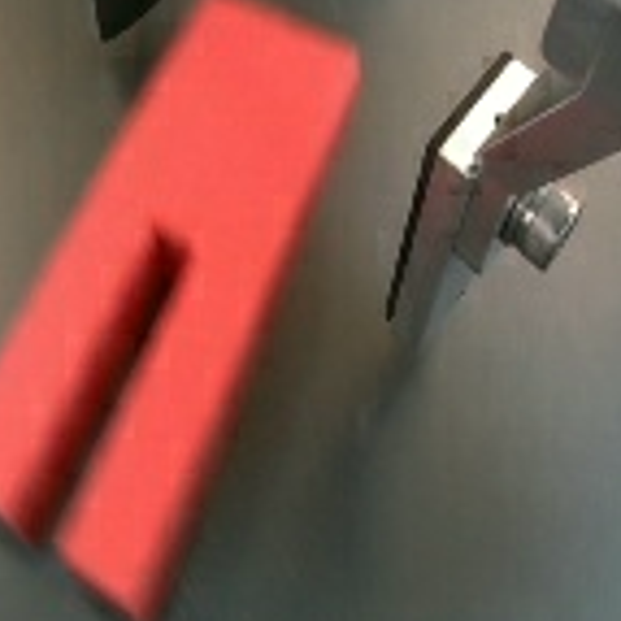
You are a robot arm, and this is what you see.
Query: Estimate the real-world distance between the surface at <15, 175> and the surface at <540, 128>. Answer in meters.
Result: roughly 0.117 meters
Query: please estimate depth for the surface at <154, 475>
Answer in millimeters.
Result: Estimated at 116 millimeters.
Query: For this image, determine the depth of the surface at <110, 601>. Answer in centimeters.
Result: About 12.2 centimeters from the camera.
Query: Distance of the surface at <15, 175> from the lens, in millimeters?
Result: Somewhere near 154 millimeters.
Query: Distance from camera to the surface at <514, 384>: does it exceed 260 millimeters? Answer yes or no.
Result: no
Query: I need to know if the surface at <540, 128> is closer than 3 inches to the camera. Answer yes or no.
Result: no
